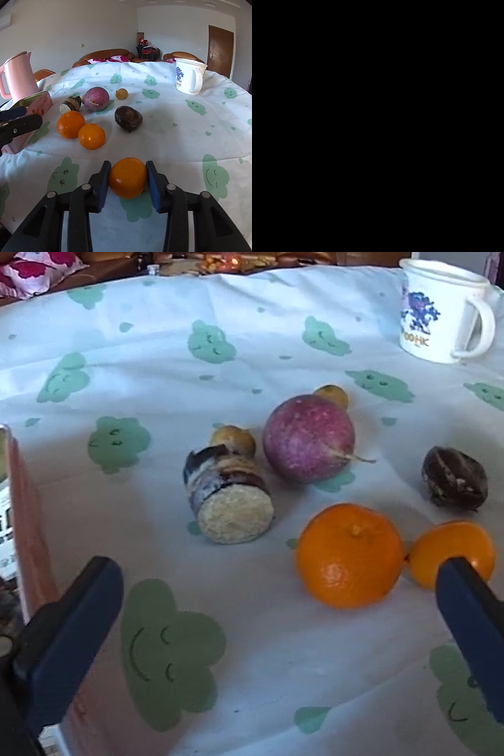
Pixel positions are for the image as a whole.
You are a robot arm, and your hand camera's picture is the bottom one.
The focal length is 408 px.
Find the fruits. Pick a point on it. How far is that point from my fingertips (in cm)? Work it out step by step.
Where the fingertips would meet: at (276, 554), depth: about 13.1 cm
Fruits: at (349, 564), depth: about 15.4 cm
Ahead = object depth - fingertip depth = 15.4 - 13.1 = 2.3 cm
Right of the fingertips: about 2.9 cm
Down from the fingertips: about 1.1 cm
Total distance = sqrt(ahead^2 + right^2 + down^2) = sqrt(2.3^2 + 2.9^2 + 1.1^2) = 3.9 cm
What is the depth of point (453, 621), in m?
0.094
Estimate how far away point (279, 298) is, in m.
0.425
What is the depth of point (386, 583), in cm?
15.8
